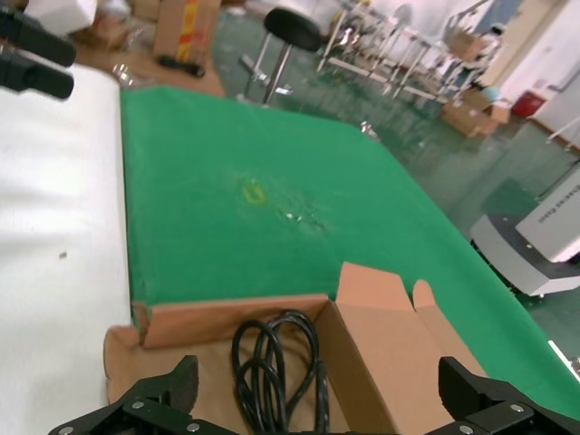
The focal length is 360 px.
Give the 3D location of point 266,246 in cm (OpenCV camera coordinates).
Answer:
(-3.2, 3.5, 45.9)

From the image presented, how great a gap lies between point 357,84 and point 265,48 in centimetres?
140.4

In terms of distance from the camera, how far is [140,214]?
41.4cm

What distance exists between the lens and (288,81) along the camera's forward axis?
355.4 centimetres

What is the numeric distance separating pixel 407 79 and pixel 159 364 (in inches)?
220.09

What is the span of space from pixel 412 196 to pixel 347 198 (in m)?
0.194

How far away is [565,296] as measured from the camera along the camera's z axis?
7.708ft

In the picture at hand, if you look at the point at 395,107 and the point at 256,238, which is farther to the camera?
the point at 395,107

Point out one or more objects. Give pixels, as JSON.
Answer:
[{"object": "black cable", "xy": [272, 362]}]

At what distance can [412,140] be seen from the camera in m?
3.685

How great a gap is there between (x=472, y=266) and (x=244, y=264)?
429 millimetres

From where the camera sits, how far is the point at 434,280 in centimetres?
55.8

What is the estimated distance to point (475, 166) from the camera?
3.786m

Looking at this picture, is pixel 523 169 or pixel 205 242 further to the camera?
pixel 523 169

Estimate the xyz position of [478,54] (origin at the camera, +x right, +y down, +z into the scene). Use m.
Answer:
(2.525, -2.227, 4.745)

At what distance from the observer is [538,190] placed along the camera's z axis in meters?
3.910

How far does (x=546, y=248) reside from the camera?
2017 millimetres
